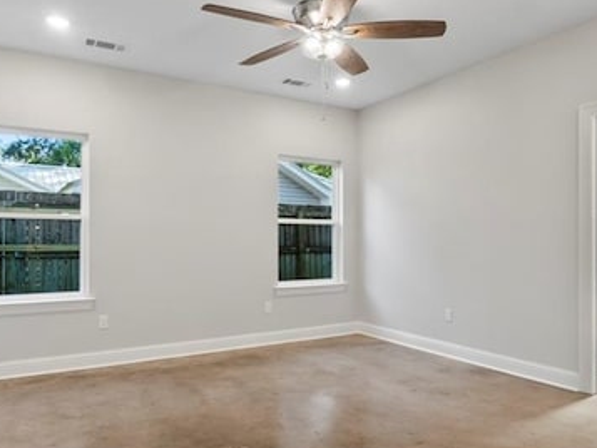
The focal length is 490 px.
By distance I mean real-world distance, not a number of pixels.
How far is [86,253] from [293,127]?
8.82 feet

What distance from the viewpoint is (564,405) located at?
10.8ft

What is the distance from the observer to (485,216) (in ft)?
14.9

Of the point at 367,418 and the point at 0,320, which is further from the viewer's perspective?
the point at 0,320

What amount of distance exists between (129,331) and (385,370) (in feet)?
8.23

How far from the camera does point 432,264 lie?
5109 mm

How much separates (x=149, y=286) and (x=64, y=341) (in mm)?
901

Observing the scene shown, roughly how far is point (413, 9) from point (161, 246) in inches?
124

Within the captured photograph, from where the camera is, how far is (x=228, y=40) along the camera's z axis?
4.25 meters

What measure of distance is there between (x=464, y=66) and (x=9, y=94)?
4094mm

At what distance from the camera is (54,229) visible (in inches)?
185

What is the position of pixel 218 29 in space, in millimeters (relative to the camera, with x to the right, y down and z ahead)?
(-620, -1514, 4028)

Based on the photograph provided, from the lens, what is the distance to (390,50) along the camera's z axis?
4.37 metres

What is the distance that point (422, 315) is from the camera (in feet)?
17.1

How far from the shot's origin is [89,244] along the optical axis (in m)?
4.67

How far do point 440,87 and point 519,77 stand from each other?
94 centimetres

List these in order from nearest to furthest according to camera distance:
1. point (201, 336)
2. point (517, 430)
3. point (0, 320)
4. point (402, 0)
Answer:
1. point (517, 430)
2. point (402, 0)
3. point (0, 320)
4. point (201, 336)

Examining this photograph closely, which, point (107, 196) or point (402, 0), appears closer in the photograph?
point (402, 0)

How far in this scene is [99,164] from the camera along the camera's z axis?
4770 mm

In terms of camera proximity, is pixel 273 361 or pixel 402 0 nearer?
pixel 402 0

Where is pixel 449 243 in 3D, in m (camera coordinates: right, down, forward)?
(1.55, 0.21, 4.92)

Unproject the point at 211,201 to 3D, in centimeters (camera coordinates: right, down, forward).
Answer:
(-92, -22, 531)

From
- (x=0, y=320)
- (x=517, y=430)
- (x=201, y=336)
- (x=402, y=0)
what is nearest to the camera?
(x=517, y=430)
